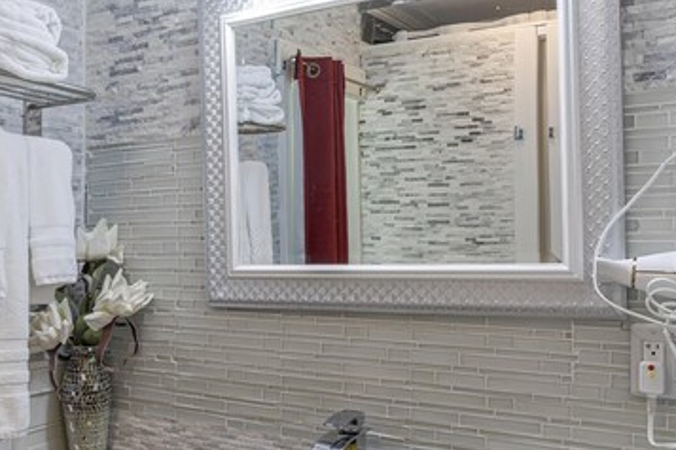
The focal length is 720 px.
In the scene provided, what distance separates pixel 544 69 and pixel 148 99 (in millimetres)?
923

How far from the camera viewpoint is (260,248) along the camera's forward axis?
1.60 m

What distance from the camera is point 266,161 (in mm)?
1601

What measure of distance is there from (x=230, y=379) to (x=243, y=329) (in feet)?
0.39

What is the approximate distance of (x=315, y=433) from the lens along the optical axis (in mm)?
1541

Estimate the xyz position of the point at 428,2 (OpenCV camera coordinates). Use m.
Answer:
(0.17, -0.43, 1.45)

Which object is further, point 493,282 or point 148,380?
point 148,380

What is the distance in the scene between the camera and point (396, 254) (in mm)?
1455

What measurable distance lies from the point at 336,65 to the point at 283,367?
0.66 metres

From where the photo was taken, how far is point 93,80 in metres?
1.84

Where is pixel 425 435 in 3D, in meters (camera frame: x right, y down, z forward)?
(0.17, 0.42, 1.44)

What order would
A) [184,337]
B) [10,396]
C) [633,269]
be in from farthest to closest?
[184,337] → [10,396] → [633,269]

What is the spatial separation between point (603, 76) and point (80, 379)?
1265mm

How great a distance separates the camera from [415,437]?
1.45 metres

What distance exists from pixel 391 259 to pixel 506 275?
0.22 metres

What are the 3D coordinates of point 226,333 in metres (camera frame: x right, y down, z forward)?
(-0.26, 0.25, 1.64)

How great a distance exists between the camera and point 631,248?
130 cm

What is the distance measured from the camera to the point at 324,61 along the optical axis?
1.54m

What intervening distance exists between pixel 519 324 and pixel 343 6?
2.36 ft

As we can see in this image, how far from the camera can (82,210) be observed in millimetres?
1846

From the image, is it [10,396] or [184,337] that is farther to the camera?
[184,337]

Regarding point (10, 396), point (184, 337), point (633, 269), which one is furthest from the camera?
point (184, 337)

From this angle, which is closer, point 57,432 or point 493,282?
point 493,282
